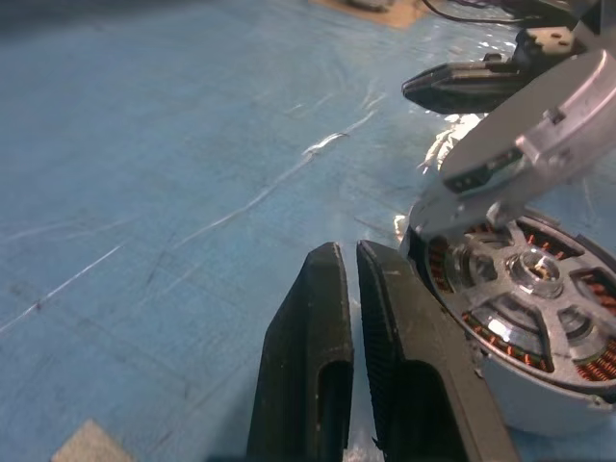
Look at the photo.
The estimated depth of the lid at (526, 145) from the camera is 0.10 m.
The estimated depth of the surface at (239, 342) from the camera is 0.14 m.
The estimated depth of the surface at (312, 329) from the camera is 0.07 m.
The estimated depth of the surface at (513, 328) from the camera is 0.12 m.
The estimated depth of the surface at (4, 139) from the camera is 0.20 m.
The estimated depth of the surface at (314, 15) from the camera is 0.49 m.
